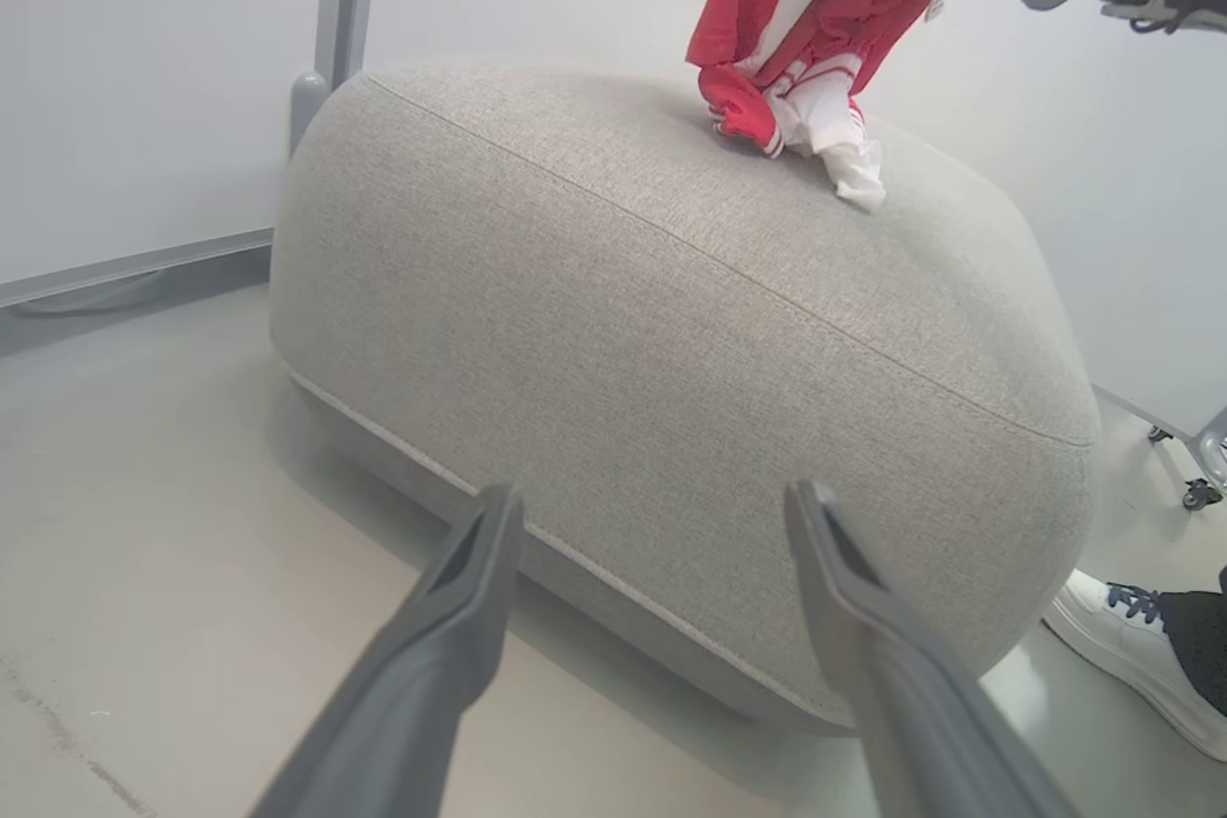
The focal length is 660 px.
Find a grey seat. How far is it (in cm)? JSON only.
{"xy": [678, 316], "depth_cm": 33.8}
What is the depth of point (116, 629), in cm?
38.8
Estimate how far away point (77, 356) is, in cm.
53.2
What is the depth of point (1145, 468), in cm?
128.9
